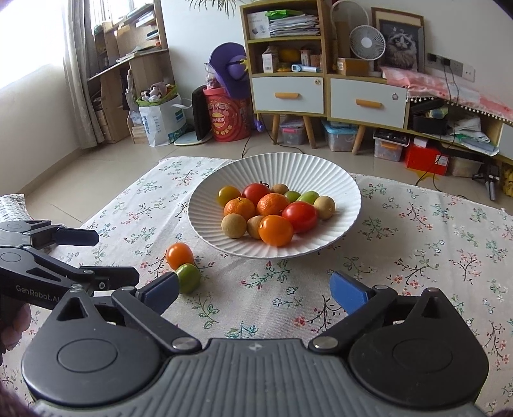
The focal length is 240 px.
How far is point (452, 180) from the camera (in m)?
0.855
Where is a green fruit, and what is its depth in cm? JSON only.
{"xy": [189, 275], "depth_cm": 22.7}
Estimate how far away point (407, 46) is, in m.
0.778
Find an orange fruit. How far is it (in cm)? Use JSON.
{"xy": [241, 206], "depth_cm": 26.5}
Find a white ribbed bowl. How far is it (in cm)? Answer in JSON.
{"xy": [303, 173], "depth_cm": 33.5}
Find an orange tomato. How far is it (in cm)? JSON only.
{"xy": [275, 229], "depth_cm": 22.0}
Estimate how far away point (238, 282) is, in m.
0.240
